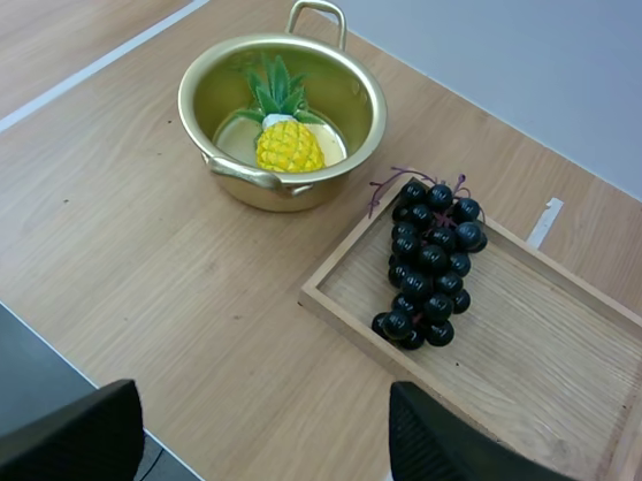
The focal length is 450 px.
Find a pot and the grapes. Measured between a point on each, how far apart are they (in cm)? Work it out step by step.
Pot: at (303, 193), depth: about 34.0 cm
Grapes: at (430, 259), depth: about 31.6 cm
Difference in the image plane: about 10.4 cm
Depth difference = 34.0 - 31.6 = 2.4 cm
Total distance = sqrt(difference in the image plane^2 + depth difference^2) = sqrt(10.4^2 + 2.4^2) = 10.7 cm
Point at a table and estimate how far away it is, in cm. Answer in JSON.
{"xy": [119, 254], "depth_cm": 35.6}
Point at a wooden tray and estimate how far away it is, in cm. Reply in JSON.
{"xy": [543, 358], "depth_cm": 34.9}
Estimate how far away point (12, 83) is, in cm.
42.1
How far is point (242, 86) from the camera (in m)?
0.406
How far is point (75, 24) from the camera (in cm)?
46.6
